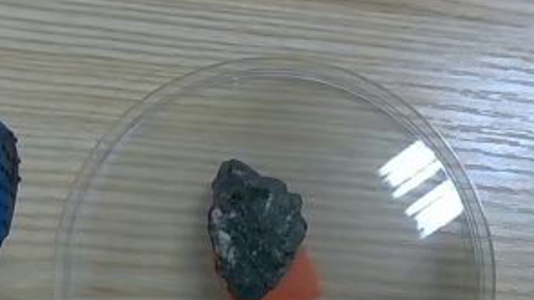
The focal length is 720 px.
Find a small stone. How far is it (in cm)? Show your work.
Position in the image: (257, 228)
Edges: (223, 279), (273, 179)
Size in the image = sqrt((273 - 223)^2 + (279 - 179)^2) = 112 px
Real size: about 2.3 cm
Distance from the camera = focal length * real size / size in the image = 720 * 2.3 / 112 = 14.8 cm
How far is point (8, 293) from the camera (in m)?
0.163
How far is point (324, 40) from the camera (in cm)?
17.6
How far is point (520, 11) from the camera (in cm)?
17.6
